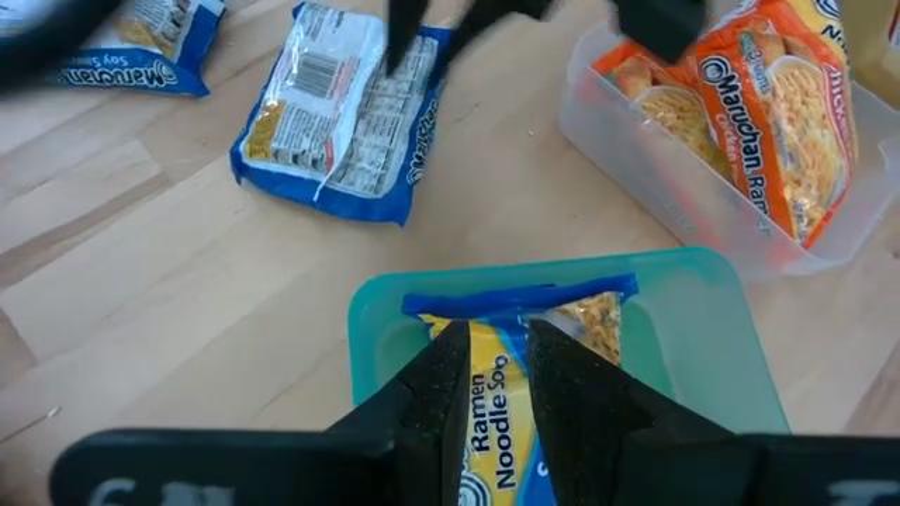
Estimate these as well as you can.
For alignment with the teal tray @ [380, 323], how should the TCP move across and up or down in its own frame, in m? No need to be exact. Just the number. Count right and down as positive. -0.05, 0.06
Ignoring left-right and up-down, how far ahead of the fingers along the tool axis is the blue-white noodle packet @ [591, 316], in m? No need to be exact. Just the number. 0.10
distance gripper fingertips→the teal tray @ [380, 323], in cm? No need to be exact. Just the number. 14
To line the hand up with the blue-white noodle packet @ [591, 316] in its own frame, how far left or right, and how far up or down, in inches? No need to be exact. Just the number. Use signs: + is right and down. 2, 2
